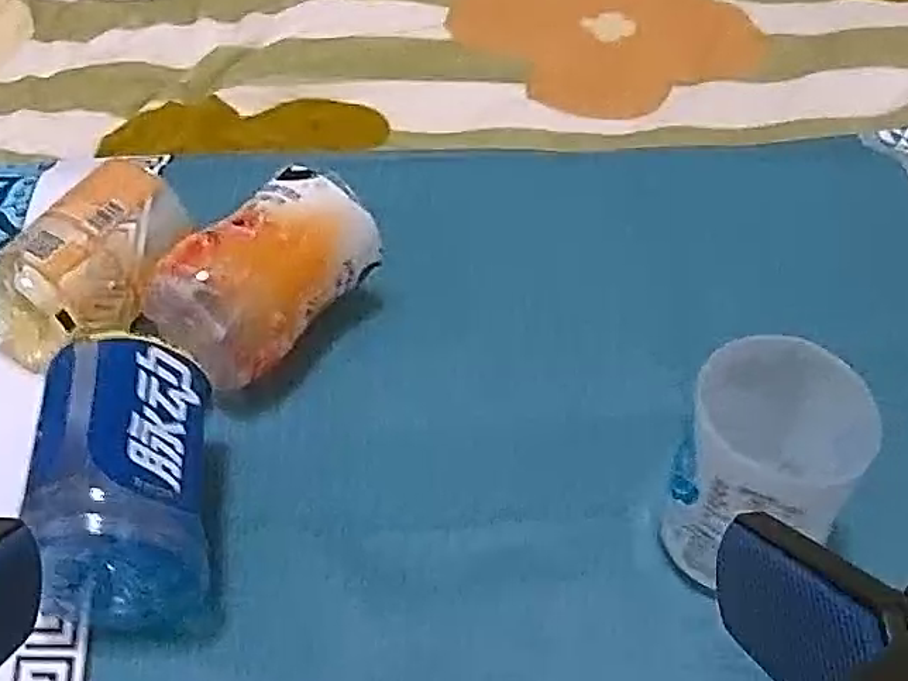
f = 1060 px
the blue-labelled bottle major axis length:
98 millimetres.
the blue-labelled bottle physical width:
56 millimetres.
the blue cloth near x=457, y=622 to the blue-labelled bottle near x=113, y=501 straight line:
121 millimetres.
